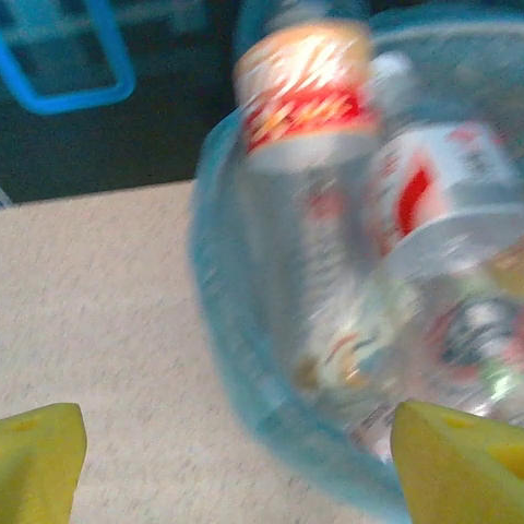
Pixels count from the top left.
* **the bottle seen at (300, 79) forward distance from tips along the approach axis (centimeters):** 12.1
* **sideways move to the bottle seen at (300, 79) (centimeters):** 2.6 to the right
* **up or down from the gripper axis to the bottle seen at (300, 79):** up
